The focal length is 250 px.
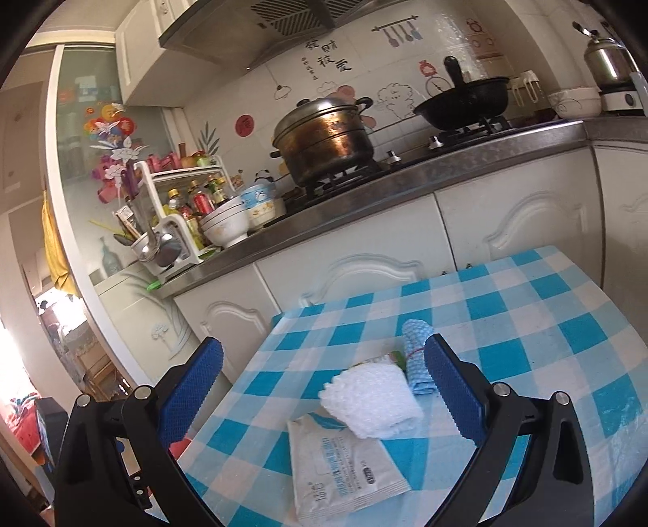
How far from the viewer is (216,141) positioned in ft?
3.369

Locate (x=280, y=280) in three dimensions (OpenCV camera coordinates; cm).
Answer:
(-10.4, 2.9, 57.3)

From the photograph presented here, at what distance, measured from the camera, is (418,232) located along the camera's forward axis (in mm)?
443

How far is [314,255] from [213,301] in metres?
0.361

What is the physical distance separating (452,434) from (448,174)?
0.375 m

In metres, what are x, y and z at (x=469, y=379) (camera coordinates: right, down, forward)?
(0.052, 0.040, 0.073)

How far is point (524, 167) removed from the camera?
0.326m

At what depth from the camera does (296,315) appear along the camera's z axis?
0.559 meters

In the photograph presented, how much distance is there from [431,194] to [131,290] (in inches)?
36.73

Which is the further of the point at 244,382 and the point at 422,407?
the point at 244,382

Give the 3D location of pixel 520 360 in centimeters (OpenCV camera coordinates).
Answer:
(21.2, 10.1, 19.6)

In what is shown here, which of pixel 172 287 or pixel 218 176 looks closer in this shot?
pixel 172 287

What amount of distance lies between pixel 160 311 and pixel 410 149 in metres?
1.112

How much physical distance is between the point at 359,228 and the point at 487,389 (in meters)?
0.425

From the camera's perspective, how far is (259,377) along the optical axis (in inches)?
15.08

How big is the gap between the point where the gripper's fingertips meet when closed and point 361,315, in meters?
0.330

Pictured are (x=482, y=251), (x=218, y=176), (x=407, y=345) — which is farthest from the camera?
(x=218, y=176)

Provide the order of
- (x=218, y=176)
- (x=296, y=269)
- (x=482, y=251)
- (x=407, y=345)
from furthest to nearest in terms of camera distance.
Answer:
(x=218, y=176) → (x=296, y=269) → (x=482, y=251) → (x=407, y=345)

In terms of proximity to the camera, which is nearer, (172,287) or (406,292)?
(406,292)

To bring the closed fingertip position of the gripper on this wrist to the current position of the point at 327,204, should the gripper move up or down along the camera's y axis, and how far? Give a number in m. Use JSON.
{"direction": "up", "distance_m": 0.152}

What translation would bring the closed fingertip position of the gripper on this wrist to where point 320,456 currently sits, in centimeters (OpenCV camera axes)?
(-0.7, 14.5, 6.2)

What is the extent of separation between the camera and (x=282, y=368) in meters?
0.388

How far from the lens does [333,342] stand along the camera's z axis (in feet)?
1.325

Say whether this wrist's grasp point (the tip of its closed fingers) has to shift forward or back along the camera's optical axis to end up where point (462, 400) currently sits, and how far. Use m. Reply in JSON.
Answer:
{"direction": "back", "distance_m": 0.059}

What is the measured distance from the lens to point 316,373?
0.343m

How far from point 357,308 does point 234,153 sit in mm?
967

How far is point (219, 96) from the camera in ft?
3.027
